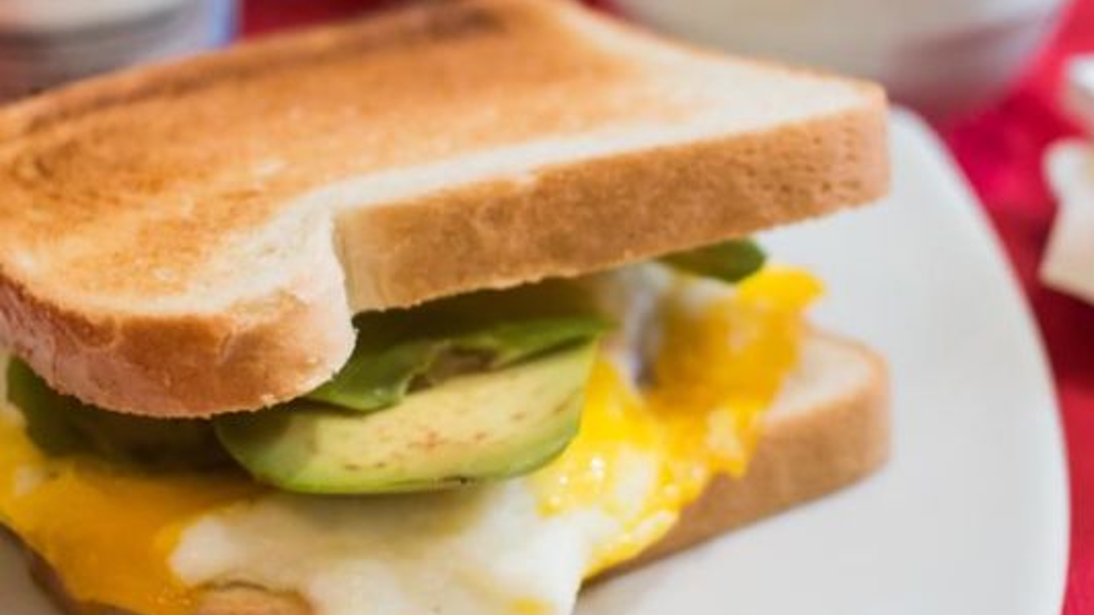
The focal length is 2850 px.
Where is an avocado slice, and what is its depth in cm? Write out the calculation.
Position in the image: (420, 430)
Endpoints: (239, 459), (580, 406)
Apparent size = √((580 - 239)² + (459 - 406)²) = 345 px
Physical size ≈ 4.7 cm
Depth = focal length × physical size / apparent size = 2850 × 4.7 / 345 = 38.8 cm
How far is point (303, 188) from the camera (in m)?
0.411
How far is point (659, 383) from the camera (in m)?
0.422
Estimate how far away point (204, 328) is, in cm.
36.7
